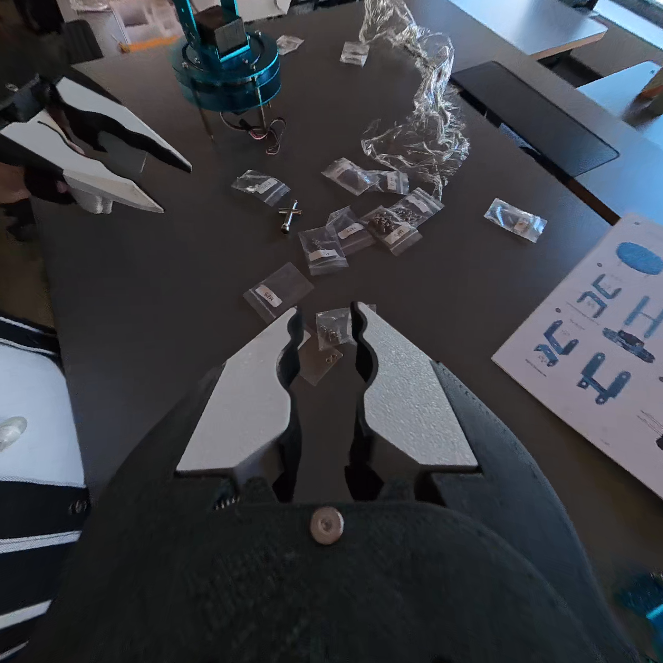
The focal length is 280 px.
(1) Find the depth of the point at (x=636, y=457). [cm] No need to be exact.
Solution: Approximately 22 cm.
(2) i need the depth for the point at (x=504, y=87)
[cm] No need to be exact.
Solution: Approximately 43 cm.
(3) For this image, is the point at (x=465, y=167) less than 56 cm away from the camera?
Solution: Yes.
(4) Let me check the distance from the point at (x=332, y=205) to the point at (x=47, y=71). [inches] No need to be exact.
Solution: Approximately 10 in.
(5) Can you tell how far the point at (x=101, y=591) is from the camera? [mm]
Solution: Approximately 46 mm.
